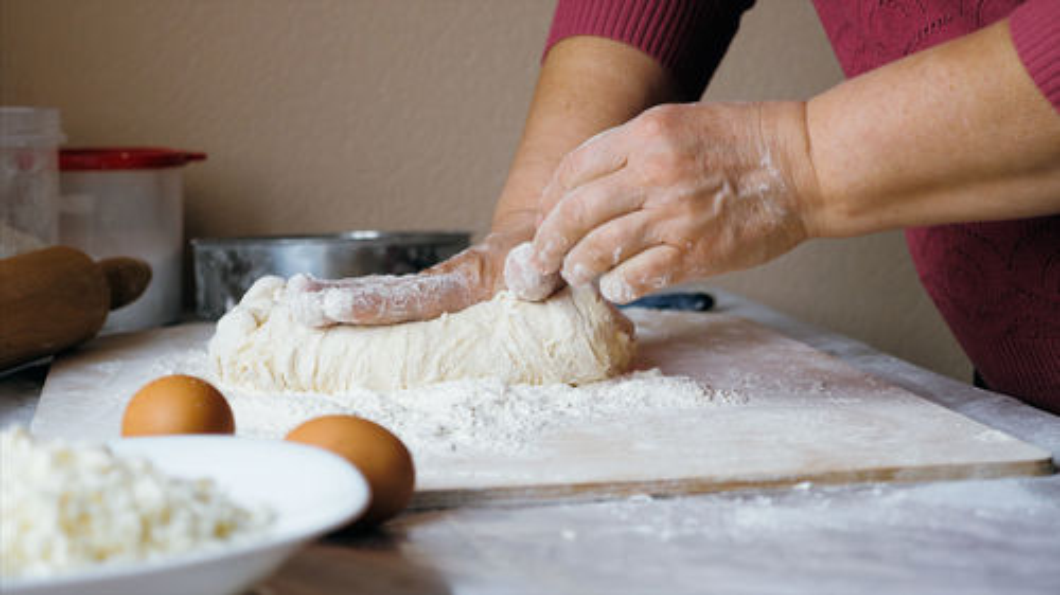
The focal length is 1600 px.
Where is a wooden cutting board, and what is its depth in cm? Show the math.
Location: (634, 447)
Edges: (49, 397), (1050, 464)
Span in the image = sqrt((1050 - 49)**2 + (464 - 397)**2) = 1003 px
Real span ~ 50.9 cm
Depth = focal length * real span / span in the image = 1600 * 50.9 / 1003 = 81.2 cm
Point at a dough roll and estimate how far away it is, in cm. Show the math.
Location: (422, 346)
Edges: (210, 350), (630, 337)
Span in the image = sqrt((630 - 210)**2 + (350 - 337)**2) = 420 px
Real span ~ 24.0 cm
Depth = focal length * real span / span in the image = 1600 * 24.0 / 420 = 91.4 cm
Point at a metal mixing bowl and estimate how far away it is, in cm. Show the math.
Location: (312, 259)
Edges: (196, 274), (469, 240)
Span in the image = sqrt((469 - 196)**2 + (274 - 240)**2) = 275 px
Real span ~ 19.6 cm
Depth = focal length * real span / span in the image = 1600 * 19.6 / 275 = 114.0 cm
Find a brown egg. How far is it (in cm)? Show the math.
Location: (365, 458)
Edges: (316, 418), (408, 500)
Span in the image = sqrt((408 - 316)**2 + (500 - 418)**2) = 123 px
Real span ~ 5.2 cm
Depth = focal length * real span / span in the image = 1600 * 5.2 / 123 = 67.6 cm
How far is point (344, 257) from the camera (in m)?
1.123
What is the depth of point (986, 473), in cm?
75.6
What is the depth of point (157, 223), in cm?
117.8
